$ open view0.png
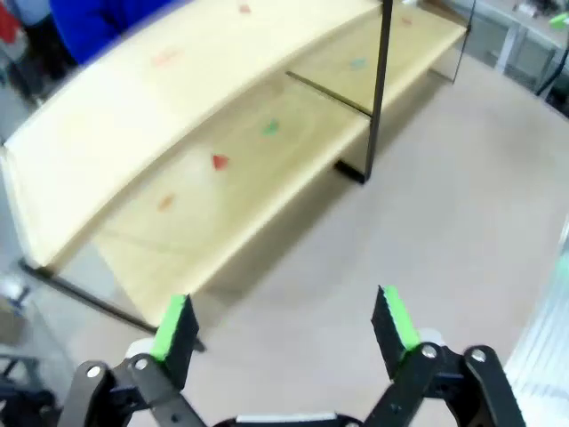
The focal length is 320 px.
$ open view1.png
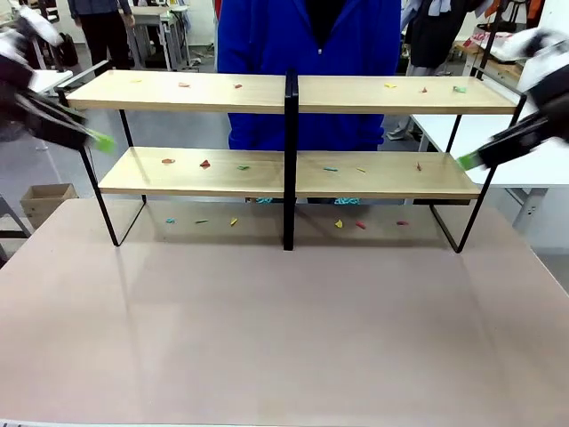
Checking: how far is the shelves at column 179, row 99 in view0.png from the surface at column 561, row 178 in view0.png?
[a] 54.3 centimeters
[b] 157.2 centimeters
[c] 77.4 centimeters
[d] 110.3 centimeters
[c] 77.4 centimeters
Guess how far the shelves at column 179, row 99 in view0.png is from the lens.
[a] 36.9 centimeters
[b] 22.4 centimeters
[b] 22.4 centimeters
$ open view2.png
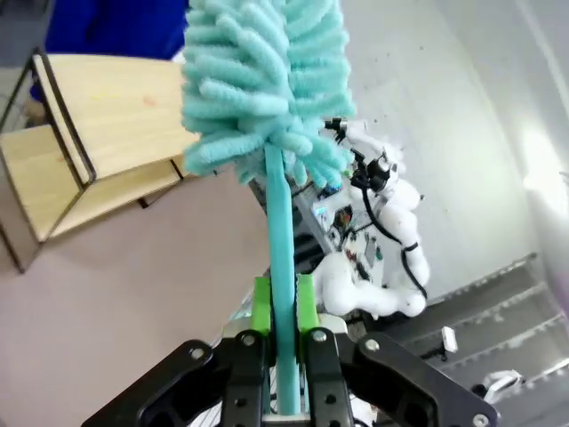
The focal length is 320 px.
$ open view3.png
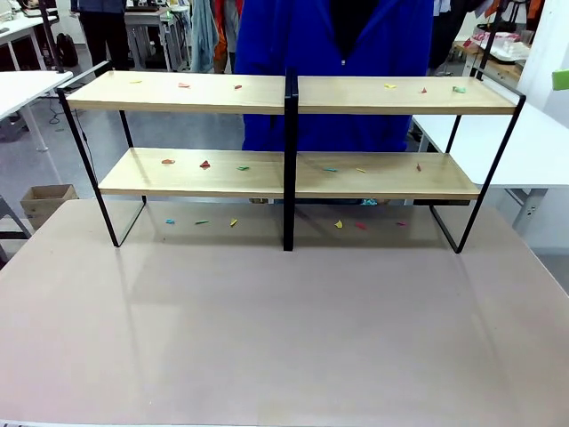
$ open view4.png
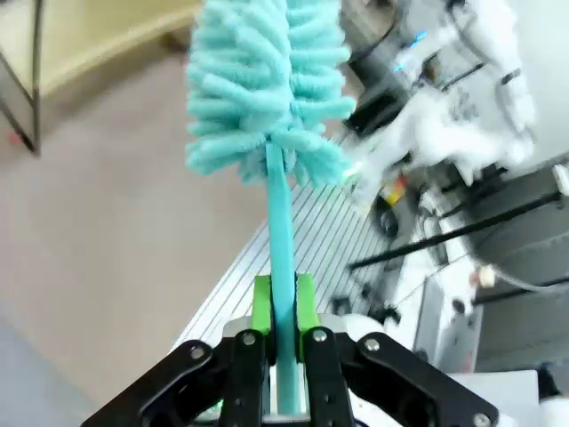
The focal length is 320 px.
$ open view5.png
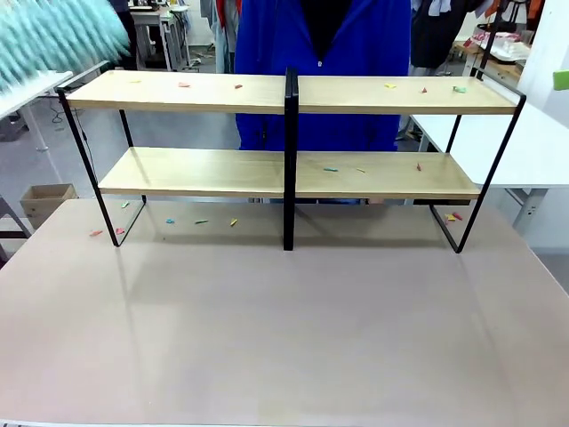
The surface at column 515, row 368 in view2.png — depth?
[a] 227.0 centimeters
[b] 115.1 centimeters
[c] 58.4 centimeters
[a] 227.0 centimeters
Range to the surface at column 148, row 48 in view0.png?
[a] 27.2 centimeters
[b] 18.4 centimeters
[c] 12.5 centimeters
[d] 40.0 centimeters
[a] 27.2 centimeters
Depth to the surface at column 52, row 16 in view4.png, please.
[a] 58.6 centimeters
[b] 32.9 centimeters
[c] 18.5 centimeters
[b] 32.9 centimeters
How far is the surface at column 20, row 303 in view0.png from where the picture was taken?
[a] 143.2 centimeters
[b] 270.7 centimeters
[a] 143.2 centimeters
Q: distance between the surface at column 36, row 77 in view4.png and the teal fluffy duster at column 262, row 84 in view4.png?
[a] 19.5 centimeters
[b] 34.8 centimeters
[b] 34.8 centimeters
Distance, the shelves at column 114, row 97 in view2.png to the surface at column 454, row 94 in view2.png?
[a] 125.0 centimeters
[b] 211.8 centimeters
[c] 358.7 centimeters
[c] 358.7 centimeters
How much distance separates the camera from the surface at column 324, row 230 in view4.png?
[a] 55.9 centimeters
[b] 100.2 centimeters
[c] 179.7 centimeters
[b] 100.2 centimeters
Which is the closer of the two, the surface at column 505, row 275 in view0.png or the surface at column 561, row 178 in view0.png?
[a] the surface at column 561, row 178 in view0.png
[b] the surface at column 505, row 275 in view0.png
[b] the surface at column 505, row 275 in view0.png
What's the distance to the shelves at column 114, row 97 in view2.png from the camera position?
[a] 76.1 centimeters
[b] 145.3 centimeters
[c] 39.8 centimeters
[c] 39.8 centimeters
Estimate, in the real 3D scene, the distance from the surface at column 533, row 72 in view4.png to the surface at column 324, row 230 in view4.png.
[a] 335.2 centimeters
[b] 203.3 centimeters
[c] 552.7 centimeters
[a] 335.2 centimeters
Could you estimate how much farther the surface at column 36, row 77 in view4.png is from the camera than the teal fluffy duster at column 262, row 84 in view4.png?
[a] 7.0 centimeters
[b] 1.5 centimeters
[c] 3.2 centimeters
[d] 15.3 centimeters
[d] 15.3 centimeters
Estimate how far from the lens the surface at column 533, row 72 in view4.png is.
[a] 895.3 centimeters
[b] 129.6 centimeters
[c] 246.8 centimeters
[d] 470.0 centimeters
[c] 246.8 centimeters
